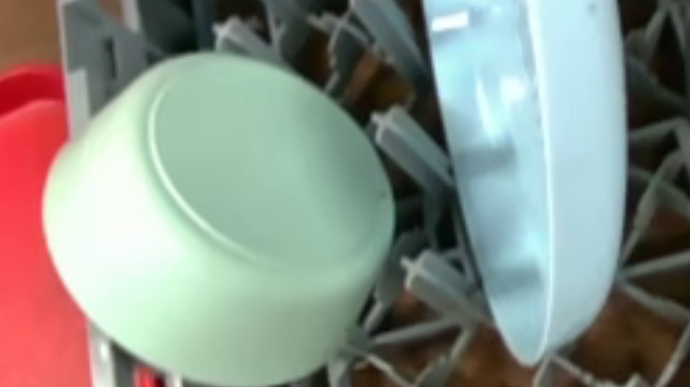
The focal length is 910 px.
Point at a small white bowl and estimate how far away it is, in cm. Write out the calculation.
Location: (214, 194)
Edges: (70, 144), (366, 292)
Apparent span = √((366 − 70)² + (292 − 144)²) = 331 px
Real span ≈ 10.5 cm
Distance = focal length × real span / apparent span = 910 × 10.5 / 331 = 28.9 cm
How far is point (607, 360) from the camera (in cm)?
34.5
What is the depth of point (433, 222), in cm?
36.8
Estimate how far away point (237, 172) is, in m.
0.29
